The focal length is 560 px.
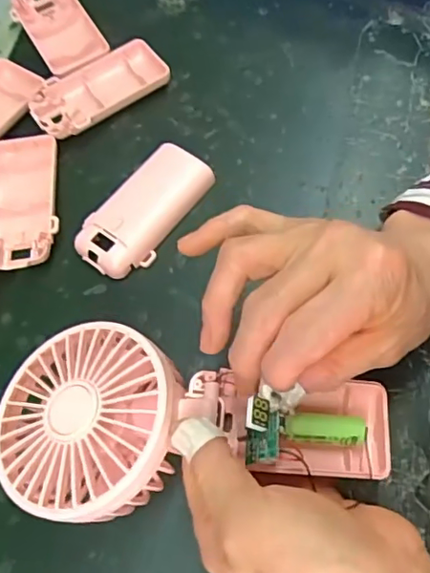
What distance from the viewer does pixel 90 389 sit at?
26.7cm

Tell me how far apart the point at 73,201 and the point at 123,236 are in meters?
0.054

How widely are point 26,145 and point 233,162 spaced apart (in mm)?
140

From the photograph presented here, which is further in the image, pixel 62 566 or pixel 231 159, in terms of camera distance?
pixel 231 159

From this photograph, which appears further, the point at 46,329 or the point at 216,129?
the point at 216,129

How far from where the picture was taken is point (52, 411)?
0.266m

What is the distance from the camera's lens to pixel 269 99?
0.395m

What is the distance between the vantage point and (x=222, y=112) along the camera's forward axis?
1.298ft

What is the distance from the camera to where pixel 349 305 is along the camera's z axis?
21.7 centimetres

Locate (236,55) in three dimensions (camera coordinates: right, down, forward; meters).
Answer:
(0.016, -0.172, 0.416)

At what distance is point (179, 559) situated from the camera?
28.8 cm

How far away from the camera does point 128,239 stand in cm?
35.2

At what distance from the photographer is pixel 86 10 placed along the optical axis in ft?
1.434

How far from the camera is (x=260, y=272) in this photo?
24.2 cm

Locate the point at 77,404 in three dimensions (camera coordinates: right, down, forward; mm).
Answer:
(-62, 53, 264)

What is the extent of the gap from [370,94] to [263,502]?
29.4 cm

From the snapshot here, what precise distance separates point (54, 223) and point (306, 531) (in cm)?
24.1

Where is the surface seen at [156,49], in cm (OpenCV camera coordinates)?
(-4.4, -18.0, 42.8)

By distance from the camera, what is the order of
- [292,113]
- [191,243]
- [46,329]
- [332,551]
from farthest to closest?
[292,113] > [46,329] > [191,243] > [332,551]

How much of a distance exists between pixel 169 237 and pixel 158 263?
0.019 meters

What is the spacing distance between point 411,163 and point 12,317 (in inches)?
10.63

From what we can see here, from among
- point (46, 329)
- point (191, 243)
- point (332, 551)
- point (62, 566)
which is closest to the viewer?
point (332, 551)
